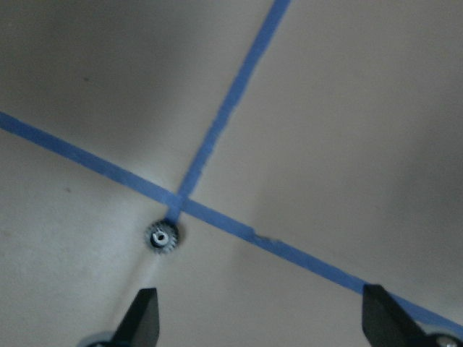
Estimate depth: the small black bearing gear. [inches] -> 9.0 inches
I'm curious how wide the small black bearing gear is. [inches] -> 0.8 inches
